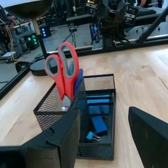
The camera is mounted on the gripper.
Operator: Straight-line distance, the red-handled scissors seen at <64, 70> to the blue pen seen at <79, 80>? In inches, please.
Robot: 1.3in.
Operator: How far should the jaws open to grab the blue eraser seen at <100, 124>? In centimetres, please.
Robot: 2.2cm.
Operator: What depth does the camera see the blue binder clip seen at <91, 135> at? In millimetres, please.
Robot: 283mm.
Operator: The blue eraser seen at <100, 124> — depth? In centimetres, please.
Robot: 30.4cm.
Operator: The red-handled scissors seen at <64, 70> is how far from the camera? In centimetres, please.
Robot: 27.4cm.
